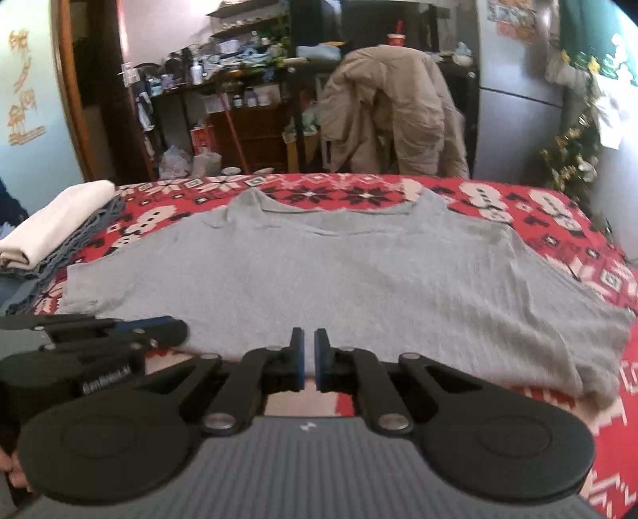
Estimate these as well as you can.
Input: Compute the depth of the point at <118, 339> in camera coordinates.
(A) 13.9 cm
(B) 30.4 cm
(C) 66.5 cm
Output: A
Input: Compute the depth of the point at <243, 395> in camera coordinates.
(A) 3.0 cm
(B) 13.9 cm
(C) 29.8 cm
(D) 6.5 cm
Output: D
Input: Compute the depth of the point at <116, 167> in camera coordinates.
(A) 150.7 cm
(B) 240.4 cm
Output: B
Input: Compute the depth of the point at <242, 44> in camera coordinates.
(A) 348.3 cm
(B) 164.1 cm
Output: B
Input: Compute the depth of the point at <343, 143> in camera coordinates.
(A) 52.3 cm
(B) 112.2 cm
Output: B
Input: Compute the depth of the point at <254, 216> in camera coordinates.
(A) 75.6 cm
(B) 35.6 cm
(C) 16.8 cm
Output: B
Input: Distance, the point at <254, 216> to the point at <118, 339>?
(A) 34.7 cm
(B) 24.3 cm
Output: B
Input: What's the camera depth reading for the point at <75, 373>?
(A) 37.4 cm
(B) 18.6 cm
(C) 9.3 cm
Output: C
